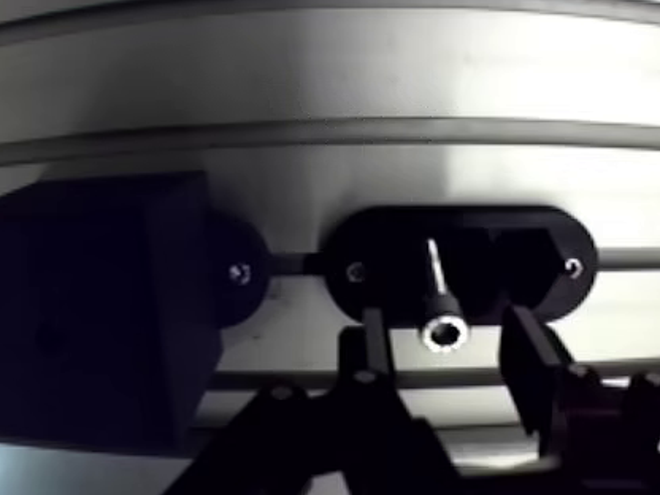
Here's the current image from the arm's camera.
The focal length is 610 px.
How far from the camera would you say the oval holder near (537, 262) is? 20.2 cm
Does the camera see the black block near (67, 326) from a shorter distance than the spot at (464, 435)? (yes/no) yes
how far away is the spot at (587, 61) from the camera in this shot 20.6 cm
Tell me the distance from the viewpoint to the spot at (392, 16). 20.5 cm
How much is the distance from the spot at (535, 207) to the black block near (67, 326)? 16.7 cm
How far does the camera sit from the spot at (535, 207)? 21.9 cm
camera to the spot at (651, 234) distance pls 22.3 cm
